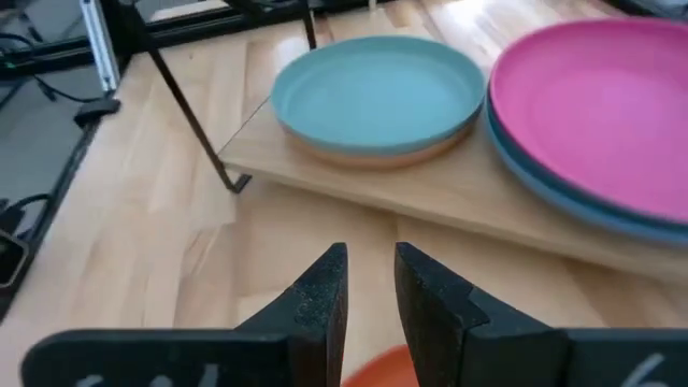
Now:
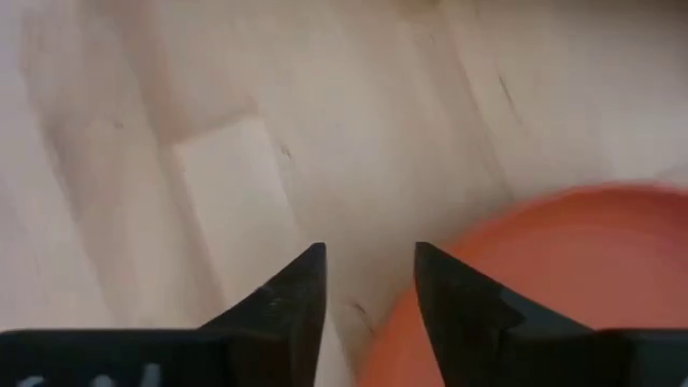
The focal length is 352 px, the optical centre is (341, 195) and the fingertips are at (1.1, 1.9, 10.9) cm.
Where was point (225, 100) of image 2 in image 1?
[276, 278]
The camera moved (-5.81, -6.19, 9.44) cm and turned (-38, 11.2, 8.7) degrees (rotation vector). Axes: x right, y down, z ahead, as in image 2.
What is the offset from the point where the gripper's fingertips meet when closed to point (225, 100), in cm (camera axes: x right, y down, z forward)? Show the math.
In image 1: (276, 278)
Lens distortion: small
Without the rotation = (276, 278) rotated by (38, -11.2, -8.7) degrees = (188, 48)
Parallax in y = 48 - 100 = -52 px
Pixels from centre = 48 - 195 = -147 px
Depth = (focal length * move down - pixels from centre * move ahead) / parallax = (352 * (-6.19) - (-147) * 9.44) / (-52) = (-2178.88 - (-1387.68)) / (-52) = -791.2 / (-52) = 15.2 cm
Right of the camera = (x - centre x) * depth / focal length = (225 - 341) * 15.2 / 352 = -5.0 cm
Down from the camera = (y - centre y) * depth / focal length = (100 - 195) * 15.2 / 352 = -4.1 cm
From the fingertips = (right, down, depth) - fingertips = (-5.0, -4.1, 15.2) - (1.1, 1.9, 10.9) = (-6.1, -6.0, 4.3) cm
Is that point where the fingertips would close? no
